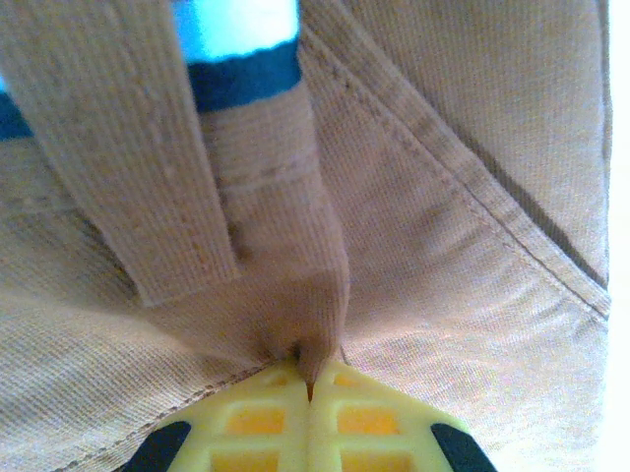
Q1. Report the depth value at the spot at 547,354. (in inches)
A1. 5.5 inches.

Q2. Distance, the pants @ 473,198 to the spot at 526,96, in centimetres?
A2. Close to 2.4 centimetres.

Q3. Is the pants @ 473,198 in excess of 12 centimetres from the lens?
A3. Nope

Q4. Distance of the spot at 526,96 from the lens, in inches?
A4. Approximately 3.1 inches.

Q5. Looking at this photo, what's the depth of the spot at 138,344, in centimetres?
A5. Around 8.2 centimetres.

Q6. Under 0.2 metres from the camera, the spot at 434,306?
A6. Yep

